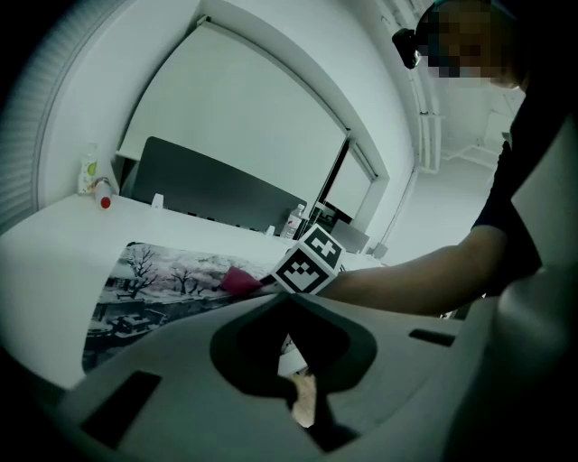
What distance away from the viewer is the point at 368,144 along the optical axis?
106.5 centimetres

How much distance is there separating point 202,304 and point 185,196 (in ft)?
1.45

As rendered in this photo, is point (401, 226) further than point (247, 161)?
Yes

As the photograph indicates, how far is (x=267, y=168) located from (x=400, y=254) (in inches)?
106.62

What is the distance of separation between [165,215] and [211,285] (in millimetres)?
370

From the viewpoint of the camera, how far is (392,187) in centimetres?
157.7

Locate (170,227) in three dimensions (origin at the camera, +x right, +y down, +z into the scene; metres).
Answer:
(-0.381, -0.002, 0.361)

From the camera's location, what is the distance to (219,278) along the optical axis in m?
0.29

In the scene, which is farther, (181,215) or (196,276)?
(181,215)

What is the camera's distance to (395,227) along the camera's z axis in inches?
87.20

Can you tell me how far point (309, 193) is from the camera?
1.03m

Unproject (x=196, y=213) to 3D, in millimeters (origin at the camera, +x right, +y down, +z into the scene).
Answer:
(-383, -63, 506)

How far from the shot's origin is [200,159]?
16.89 inches

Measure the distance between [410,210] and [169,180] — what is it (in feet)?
10.74

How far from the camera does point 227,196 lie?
545 millimetres

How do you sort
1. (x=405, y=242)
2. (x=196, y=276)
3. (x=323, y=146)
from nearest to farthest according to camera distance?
(x=196, y=276), (x=323, y=146), (x=405, y=242)

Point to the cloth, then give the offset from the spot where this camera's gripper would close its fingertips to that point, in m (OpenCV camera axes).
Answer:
(241, 280), offset (-0.102, 0.052, 0.148)

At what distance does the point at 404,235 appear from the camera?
212.0 cm
